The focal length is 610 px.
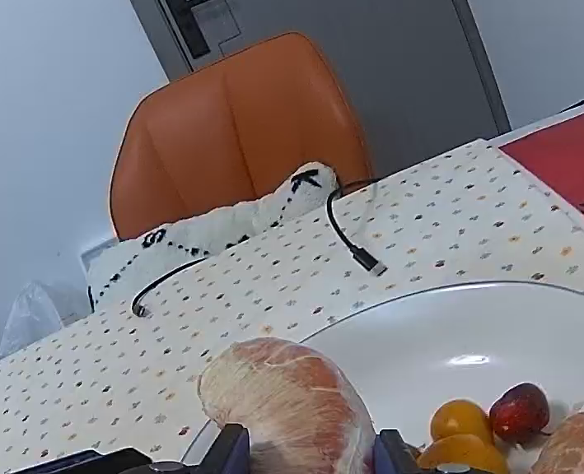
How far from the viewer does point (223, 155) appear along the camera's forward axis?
103.7 centimetres

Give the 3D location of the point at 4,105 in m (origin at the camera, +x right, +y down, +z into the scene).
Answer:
(-0.871, -0.412, 1.700)

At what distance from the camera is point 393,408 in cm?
28.0

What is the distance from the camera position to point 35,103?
1.709 metres

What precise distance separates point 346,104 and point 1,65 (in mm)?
1283

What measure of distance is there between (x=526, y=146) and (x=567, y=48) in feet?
2.923

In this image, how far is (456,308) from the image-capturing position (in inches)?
11.38

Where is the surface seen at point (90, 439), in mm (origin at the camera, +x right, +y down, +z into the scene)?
(-141, 138, 394)

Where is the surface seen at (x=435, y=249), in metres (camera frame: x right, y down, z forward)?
(0.101, 0.008, 0.427)

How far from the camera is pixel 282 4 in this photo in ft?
5.514

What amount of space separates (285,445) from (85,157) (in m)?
1.788

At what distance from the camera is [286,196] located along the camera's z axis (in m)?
0.902

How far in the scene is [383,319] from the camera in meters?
0.306

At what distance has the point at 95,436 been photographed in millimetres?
395

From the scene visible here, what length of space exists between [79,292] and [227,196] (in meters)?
1.025

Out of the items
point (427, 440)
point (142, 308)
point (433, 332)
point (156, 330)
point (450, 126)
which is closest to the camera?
point (427, 440)

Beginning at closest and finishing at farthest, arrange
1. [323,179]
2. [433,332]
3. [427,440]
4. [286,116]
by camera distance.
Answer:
1. [427,440]
2. [433,332]
3. [323,179]
4. [286,116]

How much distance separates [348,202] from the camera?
1.932 ft

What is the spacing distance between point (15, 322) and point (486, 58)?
1602 millimetres

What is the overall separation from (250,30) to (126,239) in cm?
89.8

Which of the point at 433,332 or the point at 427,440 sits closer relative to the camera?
the point at 427,440

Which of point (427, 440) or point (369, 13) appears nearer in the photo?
point (427, 440)

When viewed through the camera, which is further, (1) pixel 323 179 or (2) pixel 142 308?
(1) pixel 323 179
